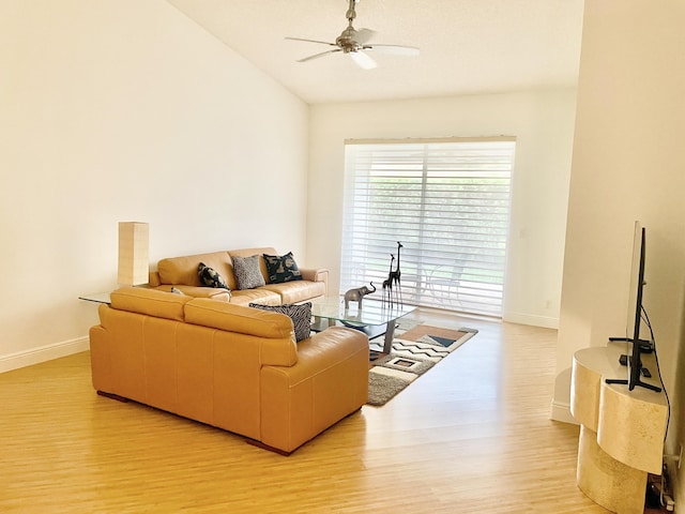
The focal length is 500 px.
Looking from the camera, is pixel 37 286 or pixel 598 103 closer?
pixel 598 103

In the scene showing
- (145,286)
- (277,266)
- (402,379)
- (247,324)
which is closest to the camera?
(247,324)

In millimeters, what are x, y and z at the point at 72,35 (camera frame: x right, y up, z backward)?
(-2316, 1894, -4285)

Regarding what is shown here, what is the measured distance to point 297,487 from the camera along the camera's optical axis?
2527 millimetres

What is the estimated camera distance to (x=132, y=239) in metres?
4.34

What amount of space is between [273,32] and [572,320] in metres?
4.23

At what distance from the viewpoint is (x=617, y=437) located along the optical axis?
7.29ft

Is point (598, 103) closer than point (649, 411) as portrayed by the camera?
No

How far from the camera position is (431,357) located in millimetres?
4777

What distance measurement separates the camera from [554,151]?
5977mm

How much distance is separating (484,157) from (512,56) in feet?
4.87

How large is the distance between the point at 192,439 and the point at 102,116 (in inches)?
125

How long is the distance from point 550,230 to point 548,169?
0.73m

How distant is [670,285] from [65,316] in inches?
184

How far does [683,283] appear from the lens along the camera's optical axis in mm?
2646

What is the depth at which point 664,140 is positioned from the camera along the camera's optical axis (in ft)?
9.23

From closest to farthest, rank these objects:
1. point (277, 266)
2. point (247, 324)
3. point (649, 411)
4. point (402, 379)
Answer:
1. point (649, 411)
2. point (247, 324)
3. point (402, 379)
4. point (277, 266)

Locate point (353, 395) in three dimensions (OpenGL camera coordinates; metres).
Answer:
(0.08, -0.93, -3.34)

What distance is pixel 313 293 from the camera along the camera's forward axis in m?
6.23

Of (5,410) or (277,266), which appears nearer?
(5,410)

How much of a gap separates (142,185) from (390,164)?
3437 millimetres

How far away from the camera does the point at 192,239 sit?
18.9ft

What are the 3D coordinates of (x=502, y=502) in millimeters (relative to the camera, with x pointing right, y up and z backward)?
(791, -1214, -2473)
